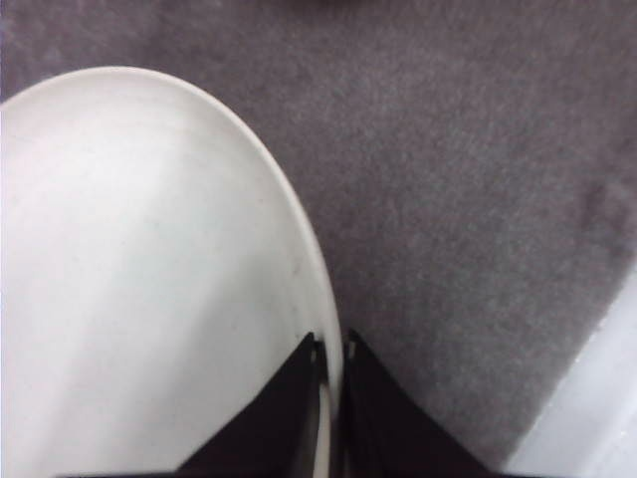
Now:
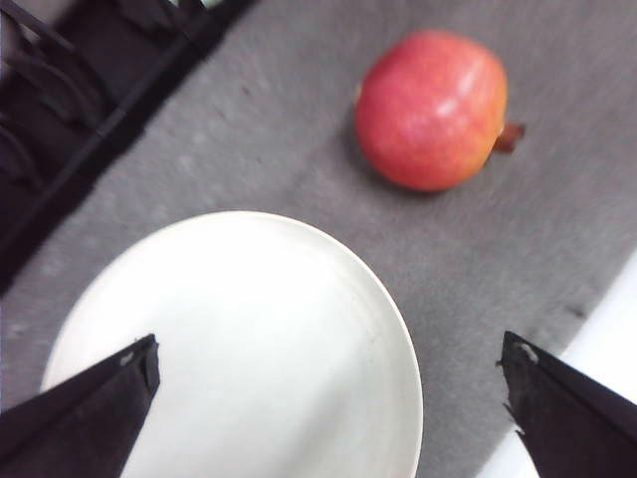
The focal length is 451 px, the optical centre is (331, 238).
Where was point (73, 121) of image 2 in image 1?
out of view
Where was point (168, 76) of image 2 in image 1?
out of view
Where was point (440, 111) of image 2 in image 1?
out of view
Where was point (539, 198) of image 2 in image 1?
out of view
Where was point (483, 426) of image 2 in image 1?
[514, 372]
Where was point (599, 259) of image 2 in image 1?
out of view
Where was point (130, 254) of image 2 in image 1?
out of view
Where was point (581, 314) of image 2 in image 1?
out of view
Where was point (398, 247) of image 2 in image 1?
[337, 88]
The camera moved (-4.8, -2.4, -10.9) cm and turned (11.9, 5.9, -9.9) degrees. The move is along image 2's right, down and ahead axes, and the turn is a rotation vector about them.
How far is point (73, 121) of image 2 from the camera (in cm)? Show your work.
Same point in image 1: out of view, so can't triangulate
Estimated depth ≈ 30.7 cm
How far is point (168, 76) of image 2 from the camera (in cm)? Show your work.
Same point in image 1: out of view, so can't triangulate
Estimated depth ≈ 31.7 cm
